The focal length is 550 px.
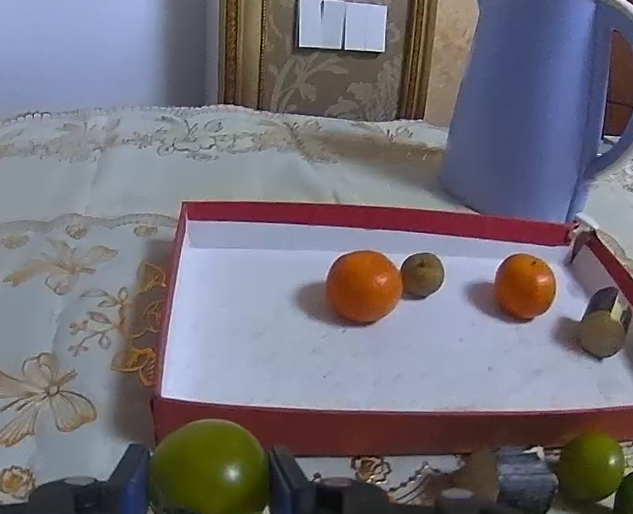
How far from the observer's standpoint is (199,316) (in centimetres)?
31.5

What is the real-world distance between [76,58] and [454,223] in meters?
0.757

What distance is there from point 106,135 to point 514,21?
1.421ft

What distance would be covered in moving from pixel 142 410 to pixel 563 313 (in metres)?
0.295

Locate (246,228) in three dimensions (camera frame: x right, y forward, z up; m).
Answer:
(-0.048, 0.382, 0.020)

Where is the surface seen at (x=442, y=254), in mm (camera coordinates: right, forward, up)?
(95, 411, 3)

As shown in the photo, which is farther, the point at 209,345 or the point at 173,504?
the point at 209,345

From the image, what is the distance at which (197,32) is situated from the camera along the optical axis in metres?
0.926

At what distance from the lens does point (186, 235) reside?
0.369 metres

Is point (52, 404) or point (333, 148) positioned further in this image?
point (333, 148)

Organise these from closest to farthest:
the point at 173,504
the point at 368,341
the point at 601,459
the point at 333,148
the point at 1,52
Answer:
the point at 173,504 → the point at 601,459 → the point at 368,341 → the point at 333,148 → the point at 1,52

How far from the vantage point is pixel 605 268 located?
0.395 metres

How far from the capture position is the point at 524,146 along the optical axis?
470mm

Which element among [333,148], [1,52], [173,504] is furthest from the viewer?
[1,52]

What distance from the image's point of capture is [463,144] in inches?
20.30

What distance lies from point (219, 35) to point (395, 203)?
543mm

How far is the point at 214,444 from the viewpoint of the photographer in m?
0.130

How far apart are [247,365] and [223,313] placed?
48 millimetres

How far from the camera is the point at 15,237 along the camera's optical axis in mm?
370

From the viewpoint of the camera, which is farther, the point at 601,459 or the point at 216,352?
the point at 216,352

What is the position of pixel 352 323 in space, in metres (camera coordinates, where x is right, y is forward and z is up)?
(0.021, 0.327, -0.039)

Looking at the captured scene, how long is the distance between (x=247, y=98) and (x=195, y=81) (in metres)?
0.127

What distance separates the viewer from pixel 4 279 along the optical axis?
322 mm
